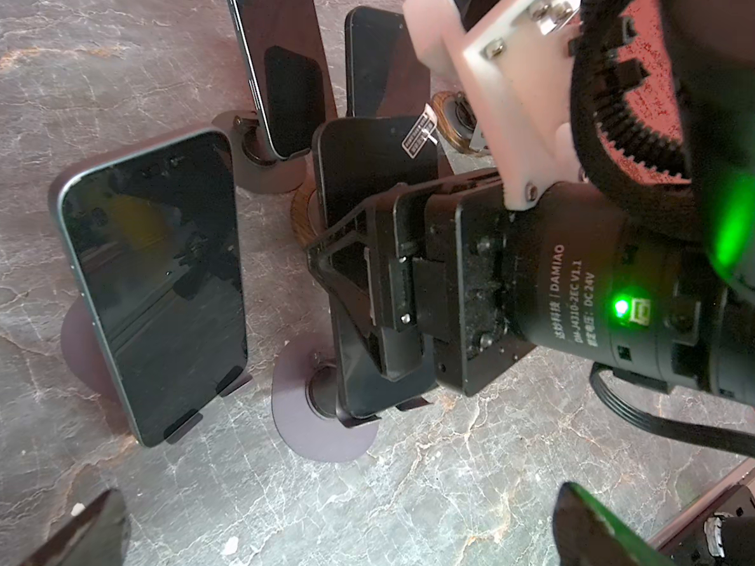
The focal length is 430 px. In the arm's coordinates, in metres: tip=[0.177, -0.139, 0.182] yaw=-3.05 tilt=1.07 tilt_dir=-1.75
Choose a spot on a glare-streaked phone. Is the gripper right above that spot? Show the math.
Glare-streaked phone: pixel (386, 73)
Where the gripper would land: (190, 529)
Offset right in the picture ≈ 0.066 m
Offset up in the picture ≈ 0.252 m
Picture right, in the arm's axes = (cos(yaw), sin(yaw)) = (cos(-3.05), sin(-3.05)) = (-0.996, -0.091)
Picture up, in the arm's axes = (-sin(yaw), cos(yaw)) = (0.091, -0.996)
Move = offset right × picture right + offset up × picture up = 0.066 × (-0.996, -0.091) + 0.252 × (0.091, -0.996) = (-0.043, -0.257) m
Goal = tip + move = (0.177, -0.139) + (-0.043, -0.257) = (0.134, -0.396) m
Distance to move = √((-0.043)² + (-0.257)²) = 0.261 m
Lined up (within 0.02 m)? 0.261 ≥ 0.02, so no
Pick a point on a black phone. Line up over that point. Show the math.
Black phone: pixel (144, 202)
Where the gripper would land: (190, 529)
Offset right in the picture ≈ -0.056 m
Offset up in the picture ≈ 0.094 m
Picture right, in the arm's axes = (cos(yaw), sin(yaw)) = (cos(-3.05), sin(-3.05)) = (-0.996, -0.091)
Picture up, in the arm's axes = (-sin(yaw), cos(yaw)) = (0.091, -0.996)
Move = offset right × picture right + offset up × picture up = -0.056 × (-0.996, -0.091) + 0.094 × (0.091, -0.996) = (0.064, -0.089) m
Goal = tip + move = (0.177, -0.139) + (0.064, -0.089) = (0.241, -0.228) m
Distance to move = √(0.064² + (-0.089)²) = 0.110 m
Lined up to begin with (within 0.02 m)? 0.110 ≥ 0.02, so no
